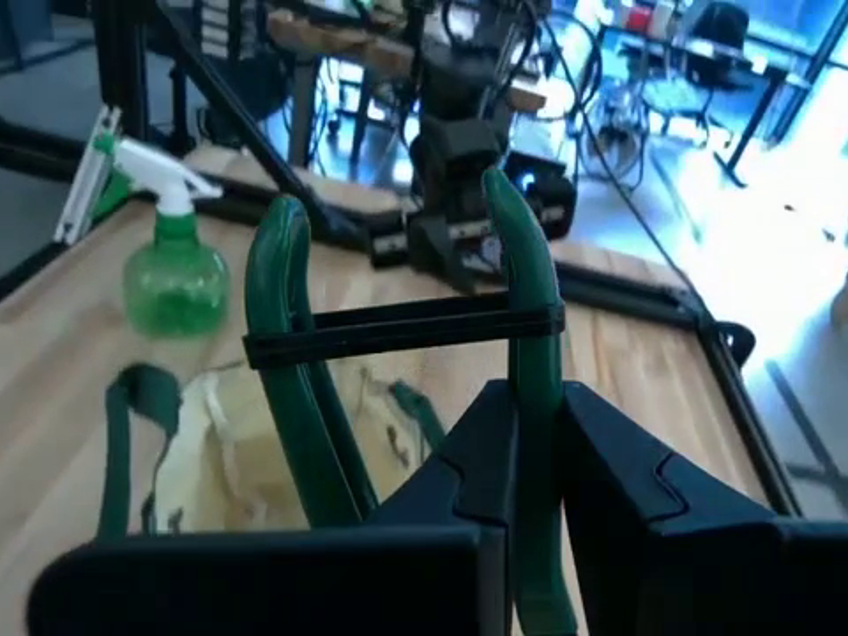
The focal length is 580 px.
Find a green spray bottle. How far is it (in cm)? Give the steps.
Location: (174, 276)
Opposite edges: (154, 149), (190, 337)
Span in pixels = sqrt((190 - 154)**2 + (337 - 149)**2) = 191 px
True span ~ 16.3 cm
Depth = focal length * true span / span in pixels = 580 * 16.3 / 191 = 49.5 cm
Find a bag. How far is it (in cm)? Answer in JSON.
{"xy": [202, 474], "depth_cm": 29.0}
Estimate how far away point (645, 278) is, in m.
0.82
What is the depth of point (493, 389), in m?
0.10
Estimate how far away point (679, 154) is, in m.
4.42
